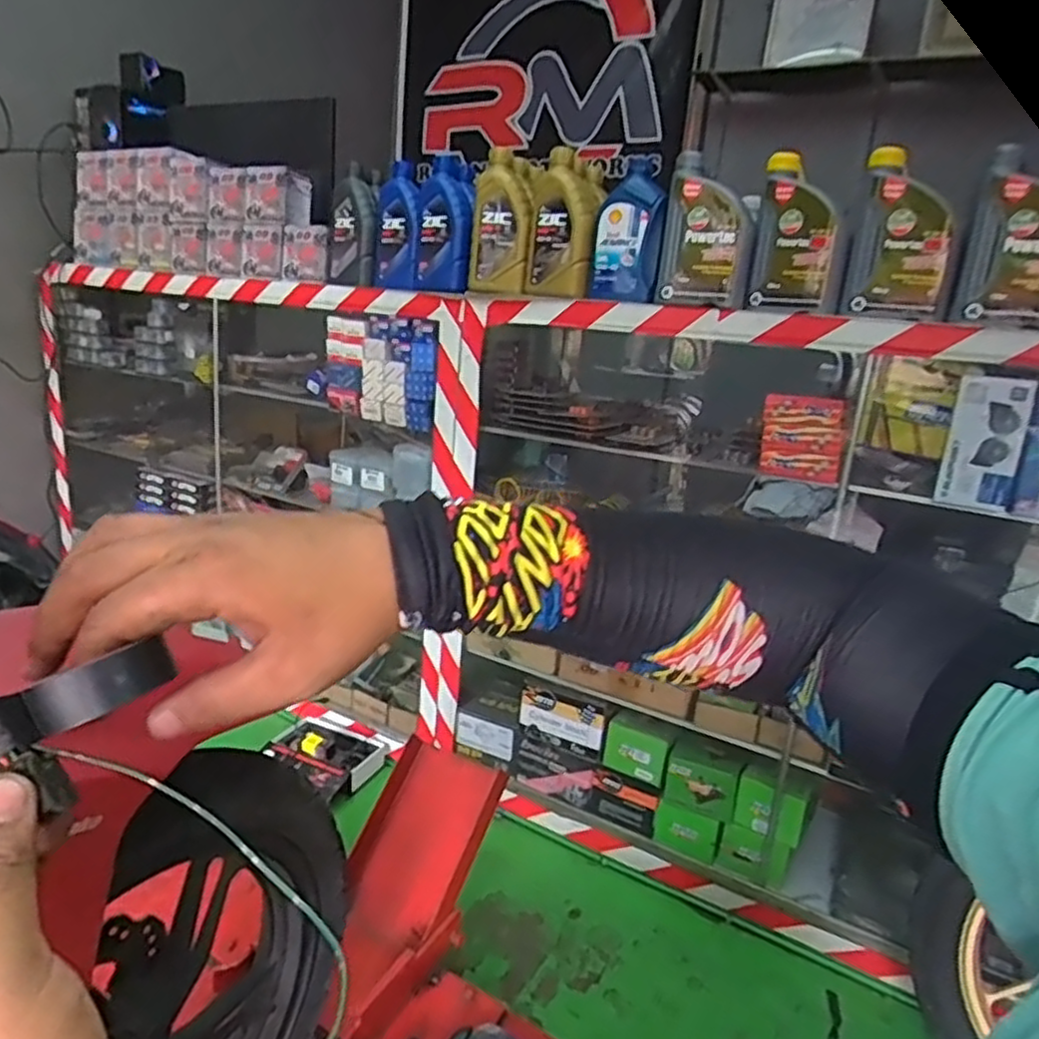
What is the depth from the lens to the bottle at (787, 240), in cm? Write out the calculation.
Edge pixels: (797, 151), (774, 306)
Real size across the view ≈ 23.5 cm
Size in the image = √((797 - 774)² + (306 - 151)²) = 157 px
Focal length ≈ 710 px
Distance = focal length · real size / size in the image = 710 · 23.5 / 157 = 106.3 cm
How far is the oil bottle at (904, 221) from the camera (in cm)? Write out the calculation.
Edge pixels: (904, 147), (874, 313)
Real size across the view ≈ 23.4 cm
Size in the image = √((904 - 874)² + (313 - 147)²) = 169 px
Distance = focal length · real size / size in the image = 710 · 23.4 / 169 = 98.3 cm
